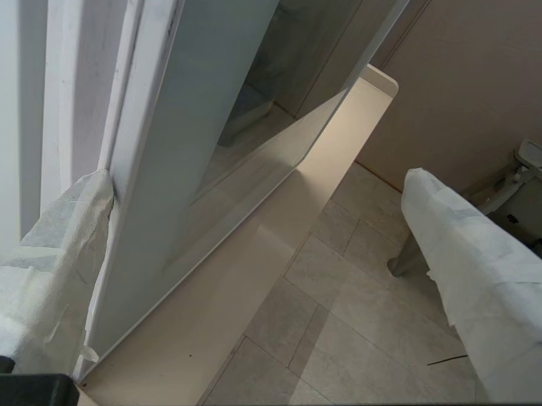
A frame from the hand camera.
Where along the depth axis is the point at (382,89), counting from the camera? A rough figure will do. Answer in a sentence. The point at (382,89) appears at a camera distance of 0.89 metres.
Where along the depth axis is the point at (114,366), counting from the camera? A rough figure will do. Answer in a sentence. The point at (114,366) appears at a camera distance of 0.28 metres.
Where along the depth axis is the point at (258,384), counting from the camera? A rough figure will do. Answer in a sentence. The point at (258,384) appears at a camera distance of 1.24 metres.
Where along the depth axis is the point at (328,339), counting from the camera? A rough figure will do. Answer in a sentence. The point at (328,339) appears at a camera distance of 1.47 metres.
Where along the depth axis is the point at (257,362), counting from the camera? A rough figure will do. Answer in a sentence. The point at (257,362) appears at a camera distance of 1.28 metres.
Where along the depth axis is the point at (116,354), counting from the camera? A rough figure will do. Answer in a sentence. The point at (116,354) appears at a camera distance of 0.28 metres.
